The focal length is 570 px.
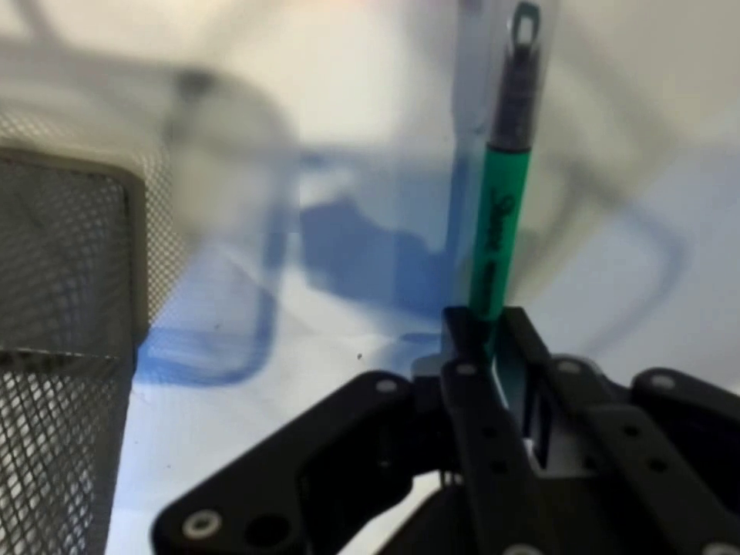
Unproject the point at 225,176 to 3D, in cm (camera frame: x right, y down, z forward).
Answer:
(-3.6, -2.5, 14.2)

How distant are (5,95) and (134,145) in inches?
1.07

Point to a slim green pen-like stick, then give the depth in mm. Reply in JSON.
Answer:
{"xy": [502, 223], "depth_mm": 142}

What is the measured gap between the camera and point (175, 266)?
158 mm

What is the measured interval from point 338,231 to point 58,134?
0.230ft

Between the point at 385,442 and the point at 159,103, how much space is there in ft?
0.298

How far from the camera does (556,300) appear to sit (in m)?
0.176

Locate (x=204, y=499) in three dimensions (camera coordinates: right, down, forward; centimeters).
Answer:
(-2.6, 3.5, 8.9)

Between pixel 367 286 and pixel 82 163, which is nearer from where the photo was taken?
pixel 82 163

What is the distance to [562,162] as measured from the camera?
0.147 metres

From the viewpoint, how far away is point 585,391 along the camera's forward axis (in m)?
0.117

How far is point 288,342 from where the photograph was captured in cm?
17.8

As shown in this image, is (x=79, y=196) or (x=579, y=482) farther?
(x=79, y=196)

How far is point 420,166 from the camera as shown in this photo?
144 mm

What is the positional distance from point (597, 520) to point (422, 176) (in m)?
0.090

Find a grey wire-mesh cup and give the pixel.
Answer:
(25, 462)

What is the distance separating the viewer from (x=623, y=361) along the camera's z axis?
0.197 metres

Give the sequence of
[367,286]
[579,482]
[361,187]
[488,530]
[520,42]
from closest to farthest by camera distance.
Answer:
[488,530] → [579,482] → [520,42] → [361,187] → [367,286]

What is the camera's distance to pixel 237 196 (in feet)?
0.479
